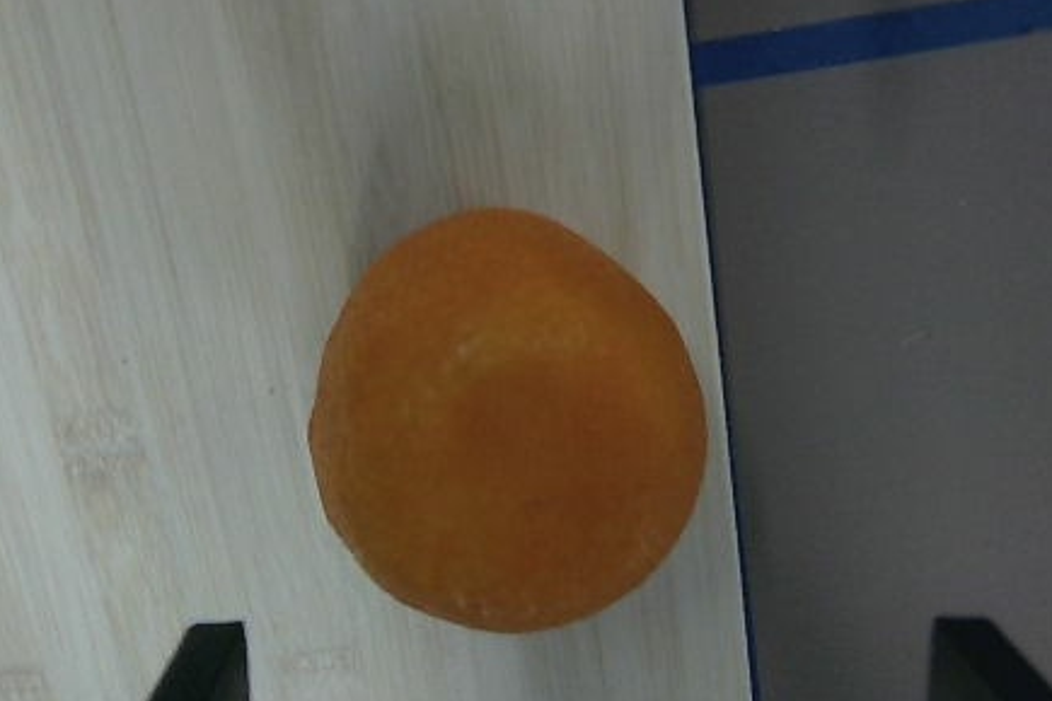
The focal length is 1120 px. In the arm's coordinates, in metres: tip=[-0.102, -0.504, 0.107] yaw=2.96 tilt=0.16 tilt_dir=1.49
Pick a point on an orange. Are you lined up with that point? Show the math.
Orange: at (511, 419)
Spot straight below the gripper: (565, 553)
Gap right in the image ≈ -0.008 m
Gap up in the image ≈ 0.023 m
Image right, in the arm's axes = (cos(yaw), sin(yaw)) = (cos(2.96), sin(2.96)) = (-0.984, 0.181)
Image up, in the arm's axes = (-sin(yaw), cos(yaw)) = (-0.181, -0.984)
Move = gap right · image right + gap up · image up = -0.008 · (-0.984, 0.181) + 0.023 · (-0.181, -0.984) = (0.004, -0.024) m
Goal = tip + move = (-0.102, -0.504) + (0.004, -0.024) = (-0.098, -0.528) m
Length of the move = √(0.004² + (-0.024)²) = 0.024 m
Lined up (within 0.02 m)? 0.024 ≥ 0.02, so no
